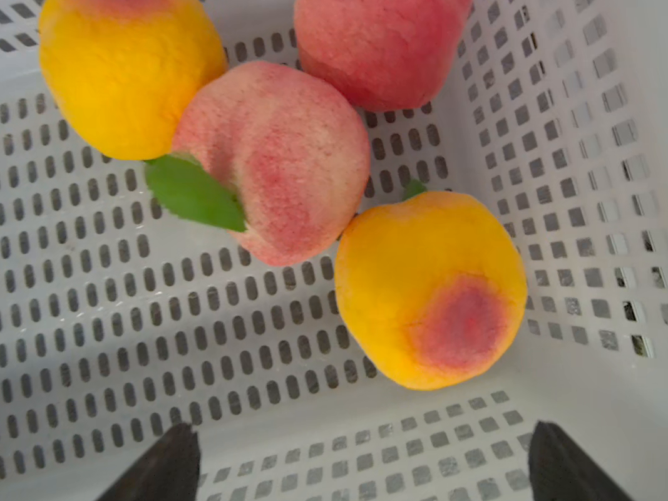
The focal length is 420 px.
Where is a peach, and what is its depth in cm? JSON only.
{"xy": [271, 130], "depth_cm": 14.1}
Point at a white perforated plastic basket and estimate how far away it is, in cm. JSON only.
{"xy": [0, 320], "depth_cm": 20.9}
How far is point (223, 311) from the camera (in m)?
0.203
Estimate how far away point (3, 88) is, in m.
0.215
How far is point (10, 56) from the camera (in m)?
0.205
